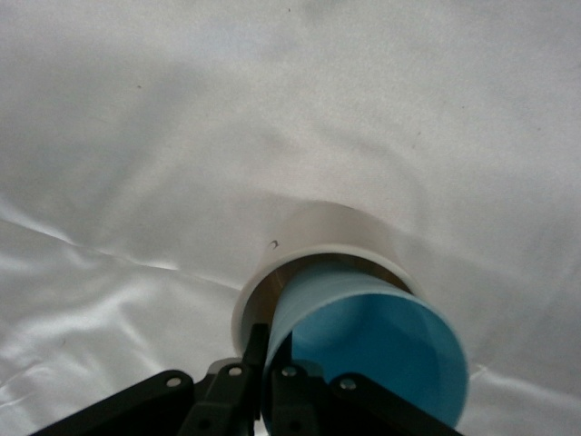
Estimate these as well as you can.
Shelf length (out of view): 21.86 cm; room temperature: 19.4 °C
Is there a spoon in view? No, there isn't.
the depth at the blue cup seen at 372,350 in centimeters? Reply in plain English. Its depth is about 19.5 centimetres.
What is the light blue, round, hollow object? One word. Cup
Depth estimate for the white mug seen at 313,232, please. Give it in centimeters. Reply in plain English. About 20.2 centimetres.
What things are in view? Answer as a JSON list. ["blue cup", "white cup", "black gripper", "white cloth"]
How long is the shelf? 21.86 cm
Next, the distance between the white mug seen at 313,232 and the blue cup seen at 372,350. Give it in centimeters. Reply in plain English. Approximately 7.3 centimetres.
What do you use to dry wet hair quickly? A hair dryer
